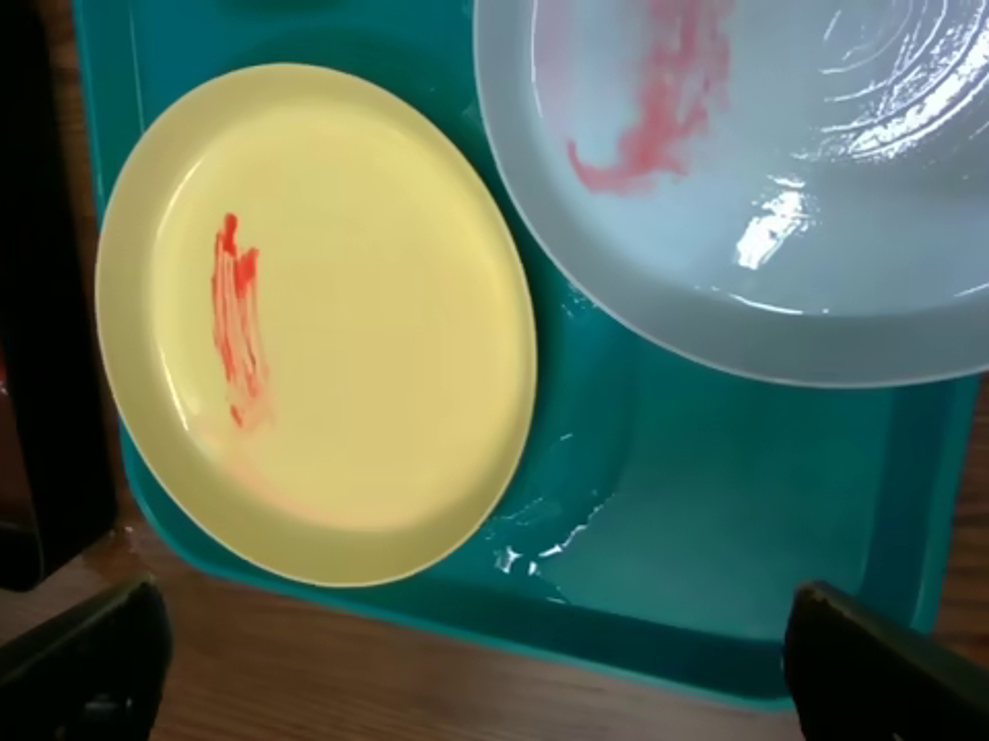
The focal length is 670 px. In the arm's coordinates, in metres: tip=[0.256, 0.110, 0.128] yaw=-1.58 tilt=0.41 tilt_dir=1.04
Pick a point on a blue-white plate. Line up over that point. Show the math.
Blue-white plate: at (849, 186)
Where the gripper would land: (623, 388)
Offset right in the image ~ 0.059 m
Offset up in the image ~ 0.063 m
Image right, in the arm's axes = (cos(yaw), sin(yaw)) = (cos(-1.58), sin(-1.58)) = (-0.009, -1.000)
Image up, in the arm's axes = (-sin(yaw), cos(yaw)) = (1.000, -0.009)
Move = offset right * image right + offset up * image up = 0.059 * (-0.009, -1.000) + 0.063 * (1.000, -0.009) = (0.062, -0.060) m
New position = tip + move = (0.256, 0.110) + (0.062, -0.060) = (0.318, 0.050) m
Length of the move = sqrt(0.062**2 + (-0.060)**2) = 0.086 m
Already lined up (within 0.02 m)? 0.086 >= 0.02, so no
